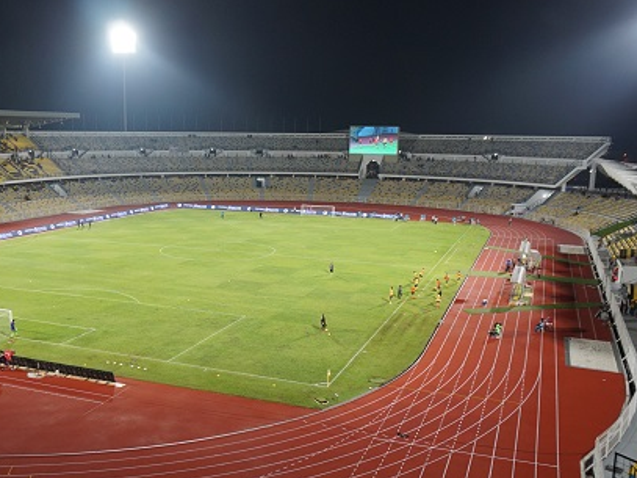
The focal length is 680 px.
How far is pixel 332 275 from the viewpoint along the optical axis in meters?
47.1

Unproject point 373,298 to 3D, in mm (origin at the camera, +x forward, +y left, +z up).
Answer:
(40848, -3279, -3593)

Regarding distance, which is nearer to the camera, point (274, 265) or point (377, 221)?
point (274, 265)

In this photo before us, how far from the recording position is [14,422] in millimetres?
22433

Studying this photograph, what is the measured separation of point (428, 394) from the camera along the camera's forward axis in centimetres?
2584

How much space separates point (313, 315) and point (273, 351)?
671cm

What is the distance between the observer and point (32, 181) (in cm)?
7836

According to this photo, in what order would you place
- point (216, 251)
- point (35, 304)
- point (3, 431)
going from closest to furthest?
point (3, 431) < point (35, 304) < point (216, 251)

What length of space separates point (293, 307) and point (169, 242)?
2437 cm

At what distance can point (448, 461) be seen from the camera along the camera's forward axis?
66.3 ft

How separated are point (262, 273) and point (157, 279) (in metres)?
7.26

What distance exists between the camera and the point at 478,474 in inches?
765

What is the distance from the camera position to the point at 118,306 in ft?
123

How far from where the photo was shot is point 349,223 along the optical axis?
75.1 meters

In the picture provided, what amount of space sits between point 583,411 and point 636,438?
465cm

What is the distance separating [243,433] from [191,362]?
752cm

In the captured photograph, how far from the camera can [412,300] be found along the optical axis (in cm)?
4055

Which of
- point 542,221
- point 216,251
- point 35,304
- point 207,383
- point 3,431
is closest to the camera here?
point 3,431

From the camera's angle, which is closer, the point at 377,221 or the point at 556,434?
the point at 556,434

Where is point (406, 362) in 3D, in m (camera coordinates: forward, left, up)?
(29.38, -3.79, -5.37)

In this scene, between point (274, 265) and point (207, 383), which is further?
point (274, 265)

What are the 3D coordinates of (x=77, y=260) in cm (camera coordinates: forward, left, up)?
(4985, 1787, -164)

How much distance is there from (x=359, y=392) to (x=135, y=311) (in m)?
16.0
